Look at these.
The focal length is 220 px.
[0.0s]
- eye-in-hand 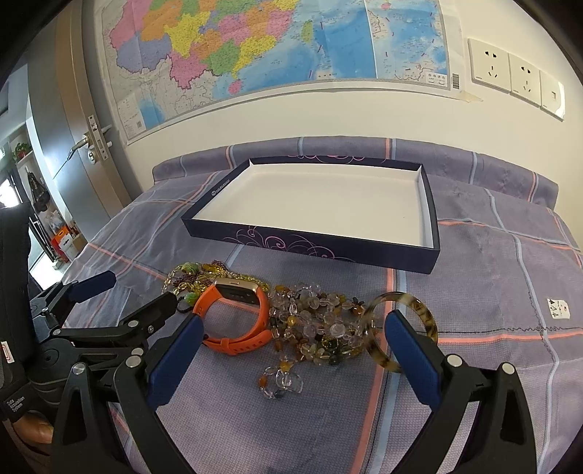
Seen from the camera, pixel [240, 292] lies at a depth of 18.1 cm.
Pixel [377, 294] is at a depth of 17.5 cm.
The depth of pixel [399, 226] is 22.9 cm.
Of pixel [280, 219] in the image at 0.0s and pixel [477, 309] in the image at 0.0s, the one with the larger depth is pixel [280, 219] in the image at 0.0s.
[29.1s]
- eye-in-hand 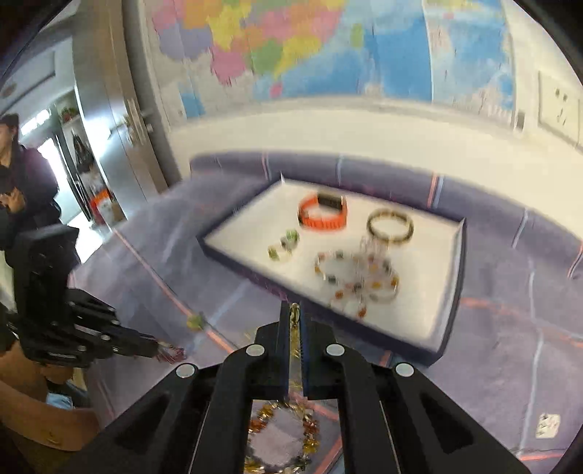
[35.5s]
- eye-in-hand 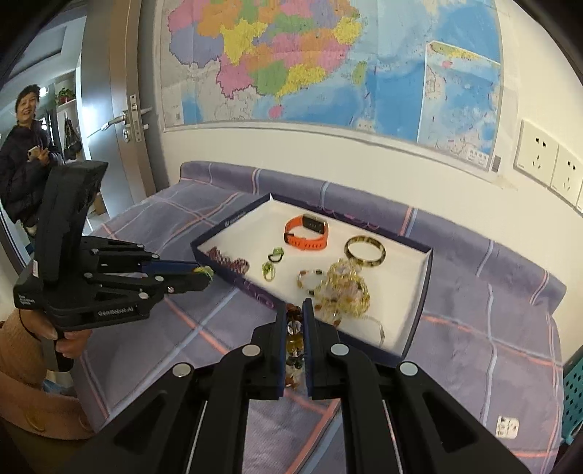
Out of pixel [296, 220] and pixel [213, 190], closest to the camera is pixel [296, 220].
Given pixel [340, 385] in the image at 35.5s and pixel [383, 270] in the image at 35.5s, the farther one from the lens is pixel [383, 270] in the image at 35.5s.
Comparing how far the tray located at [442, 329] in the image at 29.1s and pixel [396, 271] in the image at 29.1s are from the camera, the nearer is the tray located at [442, 329] in the image at 29.1s.
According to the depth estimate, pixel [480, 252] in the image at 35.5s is 28.8 cm from the camera.
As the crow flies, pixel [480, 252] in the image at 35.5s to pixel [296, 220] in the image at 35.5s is 33.1 cm.
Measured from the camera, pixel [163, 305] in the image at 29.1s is 23.4 cm away.
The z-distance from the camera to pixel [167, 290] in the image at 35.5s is 15.9 cm.
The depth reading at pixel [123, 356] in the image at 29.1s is 18.3 cm.
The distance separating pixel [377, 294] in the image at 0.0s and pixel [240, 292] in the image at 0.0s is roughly 11.4 cm.
